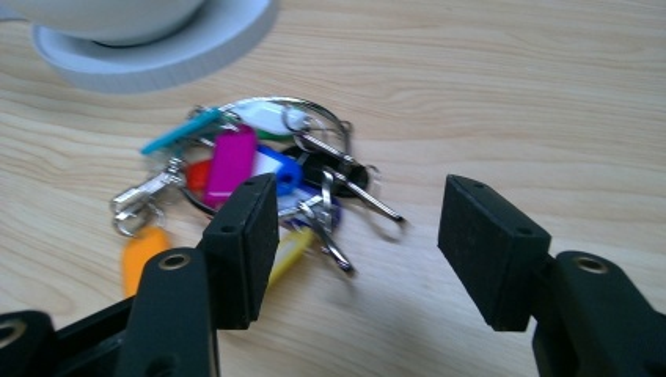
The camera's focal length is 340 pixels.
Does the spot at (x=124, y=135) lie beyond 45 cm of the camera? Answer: No
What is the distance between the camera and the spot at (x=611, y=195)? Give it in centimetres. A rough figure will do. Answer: About 15 cm
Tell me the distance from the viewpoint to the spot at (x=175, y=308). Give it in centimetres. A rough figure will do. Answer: About 5 cm
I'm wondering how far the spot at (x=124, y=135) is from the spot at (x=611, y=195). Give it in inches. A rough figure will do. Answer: About 10 in
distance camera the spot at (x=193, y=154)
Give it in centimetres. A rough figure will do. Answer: About 18 cm
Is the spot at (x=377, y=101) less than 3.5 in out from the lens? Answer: No
